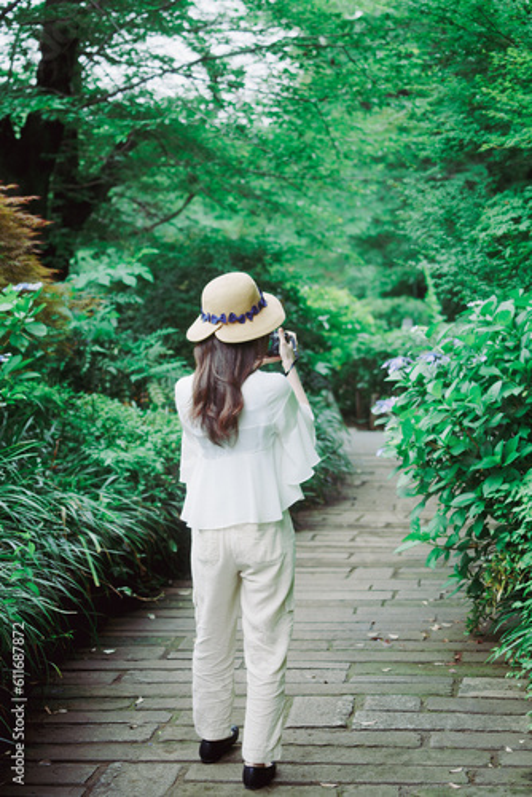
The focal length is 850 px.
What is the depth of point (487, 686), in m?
3.412
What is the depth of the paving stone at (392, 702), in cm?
330.5
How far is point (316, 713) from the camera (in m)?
3.256
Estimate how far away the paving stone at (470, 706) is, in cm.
325.0
